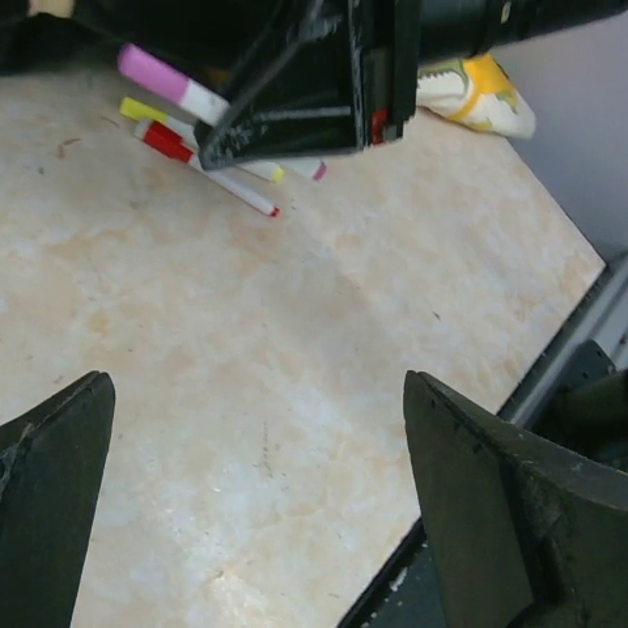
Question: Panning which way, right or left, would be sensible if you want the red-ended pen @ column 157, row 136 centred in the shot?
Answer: left

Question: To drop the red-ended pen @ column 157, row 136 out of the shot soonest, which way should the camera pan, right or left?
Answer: right

